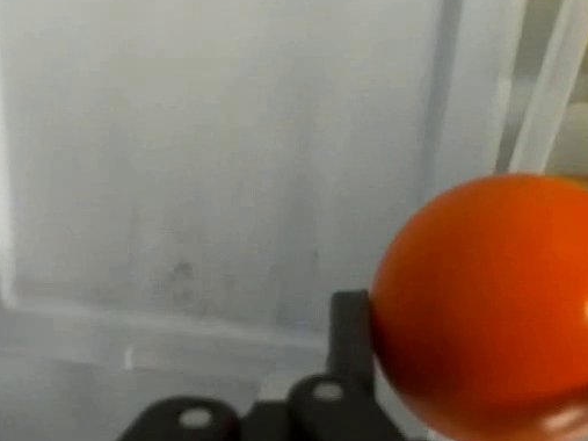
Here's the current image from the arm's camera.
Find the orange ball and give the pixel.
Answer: (518, 310)
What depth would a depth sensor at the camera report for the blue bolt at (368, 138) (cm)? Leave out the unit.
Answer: not in view
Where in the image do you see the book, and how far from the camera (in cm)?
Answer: book not visible
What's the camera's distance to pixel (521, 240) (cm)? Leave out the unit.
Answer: 14.1
